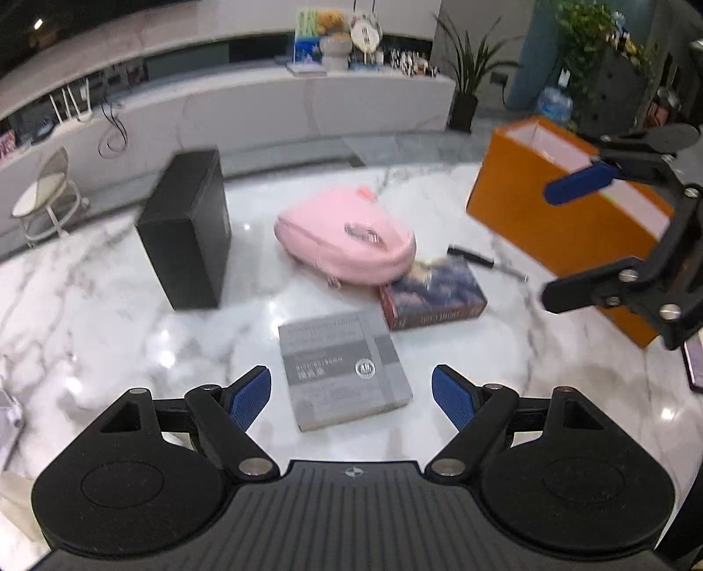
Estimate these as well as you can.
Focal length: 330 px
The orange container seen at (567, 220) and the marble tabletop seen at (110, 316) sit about 463 millimetres from each other.
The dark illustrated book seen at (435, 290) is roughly 57 millimetres across.
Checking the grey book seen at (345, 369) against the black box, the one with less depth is the black box.
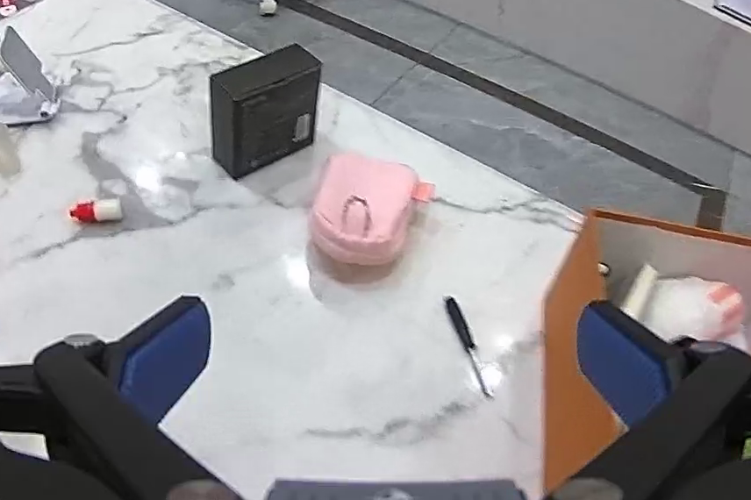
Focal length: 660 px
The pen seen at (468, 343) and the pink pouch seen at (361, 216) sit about 134 millimetres from each other.
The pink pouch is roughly 84 millimetres across.
